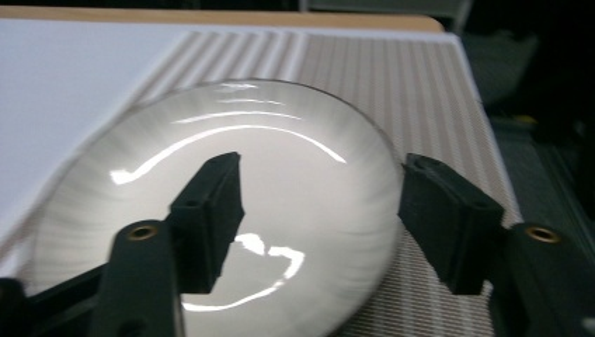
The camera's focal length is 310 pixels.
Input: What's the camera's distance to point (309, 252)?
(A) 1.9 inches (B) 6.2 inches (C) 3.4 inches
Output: B
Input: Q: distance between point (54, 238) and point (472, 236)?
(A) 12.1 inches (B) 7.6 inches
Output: B
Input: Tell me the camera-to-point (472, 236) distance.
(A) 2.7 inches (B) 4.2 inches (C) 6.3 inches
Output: A
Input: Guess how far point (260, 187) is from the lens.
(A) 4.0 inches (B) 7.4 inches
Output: B
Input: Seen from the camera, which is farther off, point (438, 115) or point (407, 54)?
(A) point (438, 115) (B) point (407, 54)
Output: B
